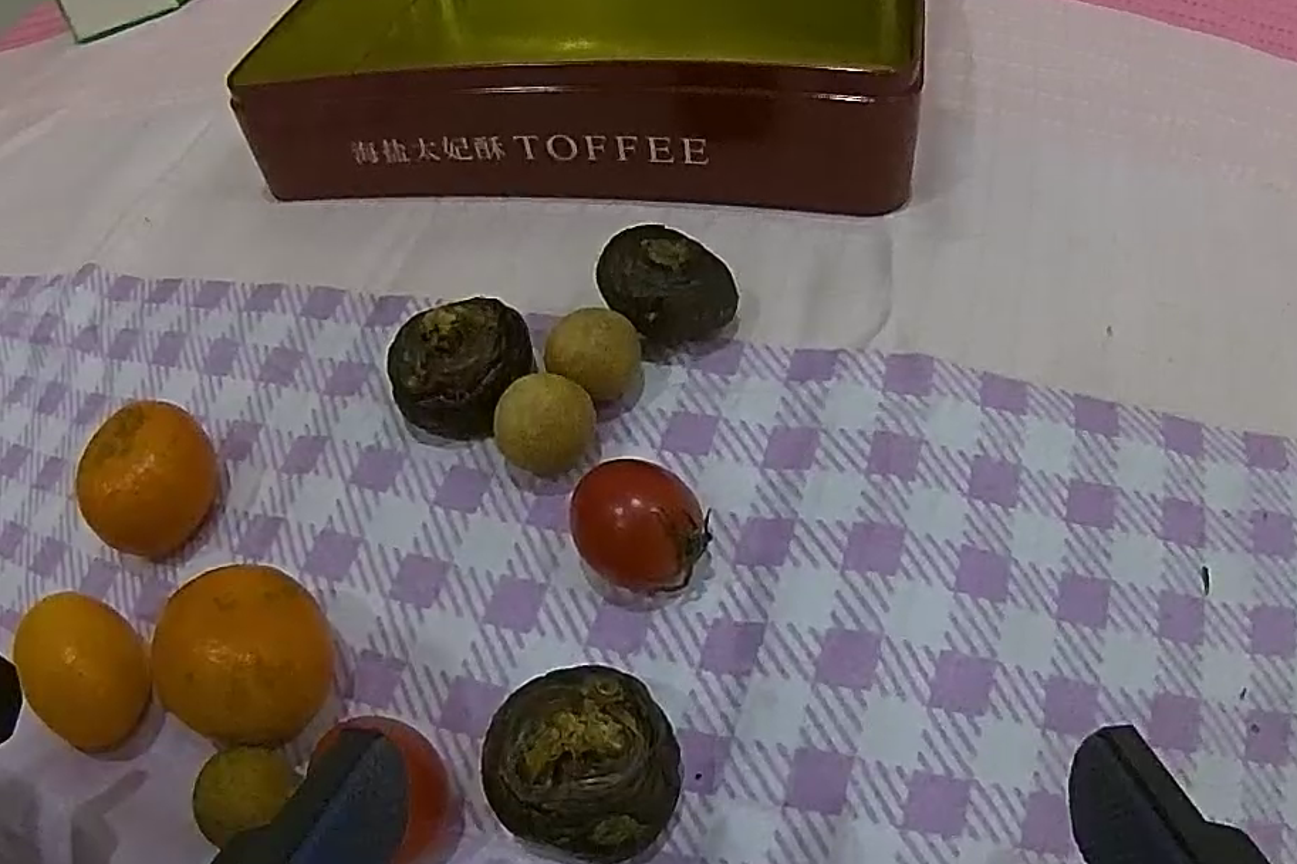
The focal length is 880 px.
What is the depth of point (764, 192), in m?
0.255
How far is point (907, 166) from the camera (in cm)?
24.9
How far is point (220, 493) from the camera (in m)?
0.215
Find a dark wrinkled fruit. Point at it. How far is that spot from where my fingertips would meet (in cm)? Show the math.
Where the fingertips would meet: pixel (749, 733), depth: about 12.9 cm
Dark wrinkled fruit: pixel (577, 760), depth: about 15.3 cm
Ahead = object depth - fingertip depth = 15.3 - 12.9 = 2.4 cm
Right of the fingertips: about -3.1 cm
Down from the fingertips: about 1.3 cm
Total distance = sqrt(ahead^2 + right^2 + down^2) = sqrt(2.4^2 + (-3.1)^2 + 1.3^2) = 4.1 cm
